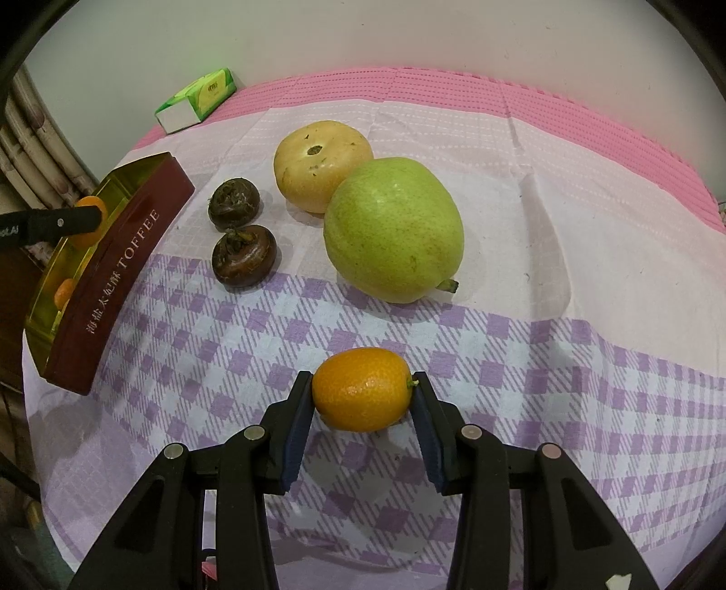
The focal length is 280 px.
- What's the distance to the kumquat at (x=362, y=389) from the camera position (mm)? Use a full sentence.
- The image puts the kumquat at (x=362, y=389) at a depth of 99 millimetres.
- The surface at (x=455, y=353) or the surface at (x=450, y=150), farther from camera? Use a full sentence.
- As for the surface at (x=455, y=353) and the surface at (x=450, y=150), the farther away is the surface at (x=450, y=150).
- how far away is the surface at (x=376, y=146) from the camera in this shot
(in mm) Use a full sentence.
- Relative to the camera, the surface at (x=376, y=146) sits at a depth of 211 millimetres.
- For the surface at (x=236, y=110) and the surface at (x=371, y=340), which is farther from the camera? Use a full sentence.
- Between the surface at (x=236, y=110) and the surface at (x=371, y=340), the more distant from the lens is the surface at (x=236, y=110).
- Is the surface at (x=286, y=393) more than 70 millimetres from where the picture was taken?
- yes
